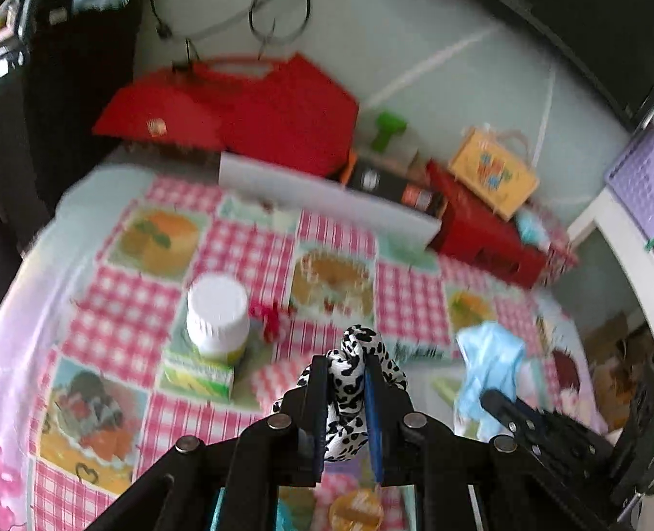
Prompt: How far away from the viewer does the spot at pixel (357, 528) sit? Answer in inches. Just the number.
Response: 7.3

Prompt: How far off is the spot at pixel (357, 528) from the spot at pixel (372, 213)? Answer in inches. Just the number.
Response: 17.9

Prompt: Judging by depth only, is the spot at pixel (99, 412) nearer to the viewer than the spot at pixel (372, 213)?
Response: yes

Prompt: What's the straight distance from the spot at pixel (299, 402) over to the spot at pixel (559, 242)? Answer in inches. Just the number.
Response: 34.8

